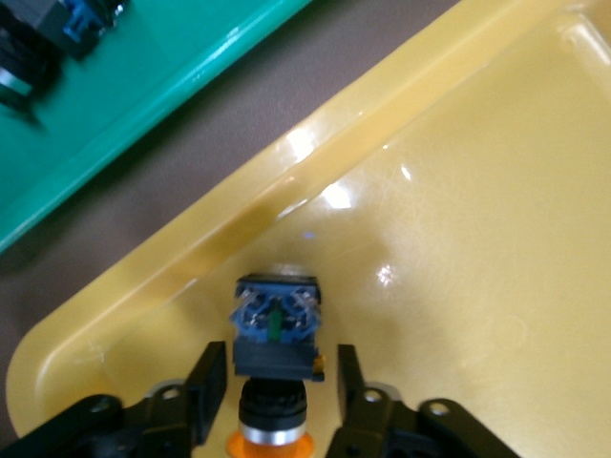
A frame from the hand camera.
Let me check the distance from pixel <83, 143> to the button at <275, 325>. 0.126 meters
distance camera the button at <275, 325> 0.142 meters
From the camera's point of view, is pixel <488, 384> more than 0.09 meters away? yes
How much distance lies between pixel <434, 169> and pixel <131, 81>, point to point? 0.148 meters
